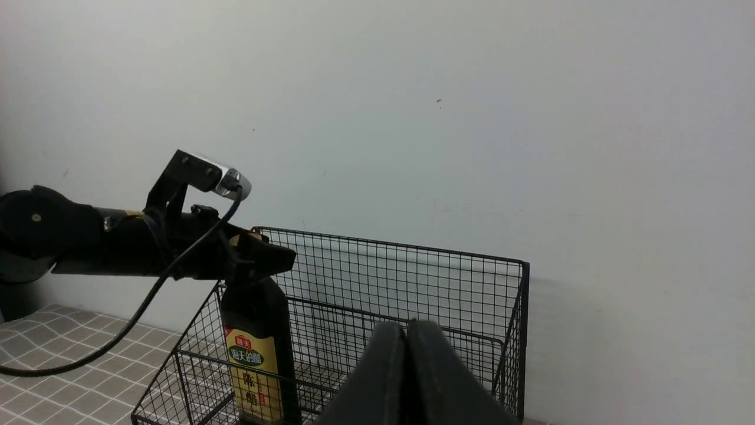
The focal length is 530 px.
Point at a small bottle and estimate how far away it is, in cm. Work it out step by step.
Position in the image: (255, 301)
Endpoints: (228, 357), (292, 349)
Apparent size = sqrt((292 - 228)**2 + (357 - 349)**2) = 64 px
True size ~ 7.2 cm
Distance = focal length * true size / apparent size = 530 * 7.2 / 64 = 59.6 cm
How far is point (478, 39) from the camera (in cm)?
55.4
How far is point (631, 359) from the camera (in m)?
0.60
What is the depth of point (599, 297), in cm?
59.2
